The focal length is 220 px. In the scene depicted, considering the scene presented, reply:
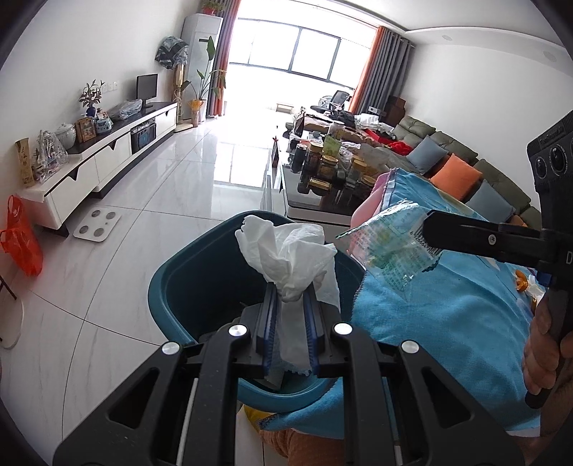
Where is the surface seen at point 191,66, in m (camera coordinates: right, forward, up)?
(-1.312, 2.130, 2.209)

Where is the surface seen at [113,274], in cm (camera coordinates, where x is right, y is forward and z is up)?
(-82.9, 78.3, -20.5)

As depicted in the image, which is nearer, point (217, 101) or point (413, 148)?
point (413, 148)

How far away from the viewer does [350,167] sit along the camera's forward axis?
1022mm

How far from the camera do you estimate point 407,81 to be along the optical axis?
8.978ft

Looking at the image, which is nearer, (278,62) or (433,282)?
(433,282)

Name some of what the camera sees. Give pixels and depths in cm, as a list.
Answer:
- crumpled tissue (287,251): 12.2 cm
- blue cloth (447,315): 14.7 cm
- plastic wrapper (386,247): 11.3 cm
- open bin (172,287): 19.4 cm

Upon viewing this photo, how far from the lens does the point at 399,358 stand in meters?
0.060

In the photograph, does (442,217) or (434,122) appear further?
(434,122)

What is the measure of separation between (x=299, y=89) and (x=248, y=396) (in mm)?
5128

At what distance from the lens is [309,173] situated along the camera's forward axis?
3.597 ft

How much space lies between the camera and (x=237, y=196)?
154.5 cm

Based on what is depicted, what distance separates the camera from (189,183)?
1.527 meters

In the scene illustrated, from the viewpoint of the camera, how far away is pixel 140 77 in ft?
4.717

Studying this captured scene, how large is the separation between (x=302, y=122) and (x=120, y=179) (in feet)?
4.893

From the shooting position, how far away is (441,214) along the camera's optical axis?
0.312 ft

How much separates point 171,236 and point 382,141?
7.975 ft

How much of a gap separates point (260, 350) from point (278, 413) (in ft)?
0.350
